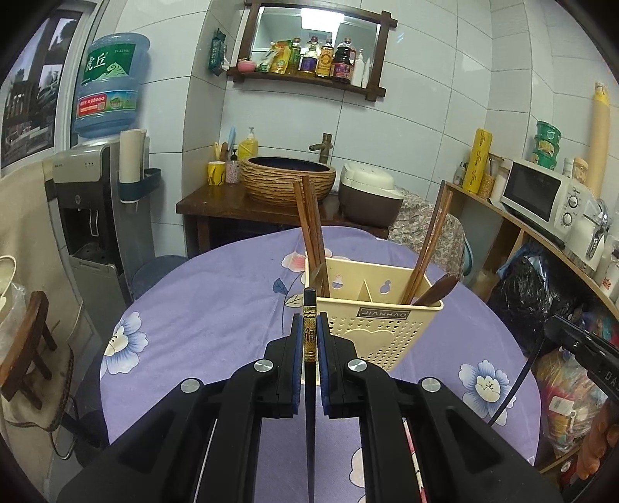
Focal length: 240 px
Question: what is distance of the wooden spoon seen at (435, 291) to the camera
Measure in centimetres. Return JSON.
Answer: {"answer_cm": 20.0}

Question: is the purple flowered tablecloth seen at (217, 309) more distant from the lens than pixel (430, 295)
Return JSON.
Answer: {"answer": true}

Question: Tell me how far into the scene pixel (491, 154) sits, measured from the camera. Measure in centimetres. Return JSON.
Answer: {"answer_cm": 88.2}

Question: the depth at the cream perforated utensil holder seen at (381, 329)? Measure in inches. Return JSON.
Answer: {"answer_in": 8.7}

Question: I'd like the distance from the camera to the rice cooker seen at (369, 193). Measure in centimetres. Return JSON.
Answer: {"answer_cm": 72.9}

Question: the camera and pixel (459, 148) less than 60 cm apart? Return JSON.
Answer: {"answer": false}

